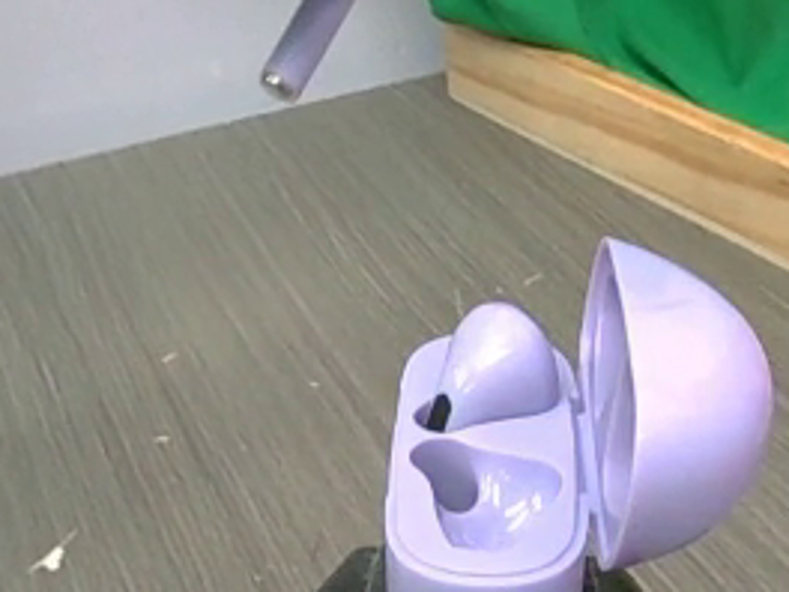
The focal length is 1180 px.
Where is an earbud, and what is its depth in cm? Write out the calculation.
Position in the image: (500, 363)
Edges: (440, 374), (554, 350)
Apparent size = √((554 - 440)² + (374 - 350)²) = 116 px
True size ≈ 1.3 cm
Depth = focal length · true size / apparent size = 1180 · 1.3 / 116 = 13.2 cm
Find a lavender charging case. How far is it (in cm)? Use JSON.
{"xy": [653, 441], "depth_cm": 10.7}
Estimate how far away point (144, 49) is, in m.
0.692
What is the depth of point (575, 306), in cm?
52.4
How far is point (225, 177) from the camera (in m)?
0.634
